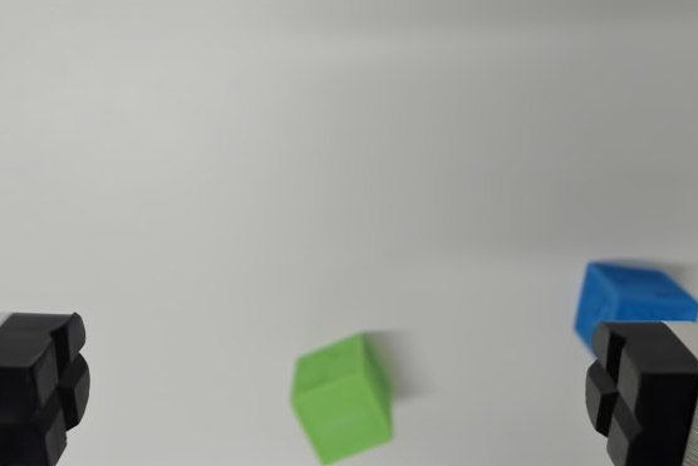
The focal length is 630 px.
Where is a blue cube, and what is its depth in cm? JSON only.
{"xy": [619, 293], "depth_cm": 40.7}
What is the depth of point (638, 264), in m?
0.448
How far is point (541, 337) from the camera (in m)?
0.464
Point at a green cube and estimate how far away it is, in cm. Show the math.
Location: (339, 393)
Edge pixels: (297, 417), (387, 381)
Size in pixels = √((387 − 297)² + (417 − 381)²) = 97 px
Real size ≈ 7.0 cm
Distance = focal length × real size ÷ size in pixels = 630 × 7.0 ÷ 97 = 45.5 cm
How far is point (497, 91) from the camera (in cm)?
42.0
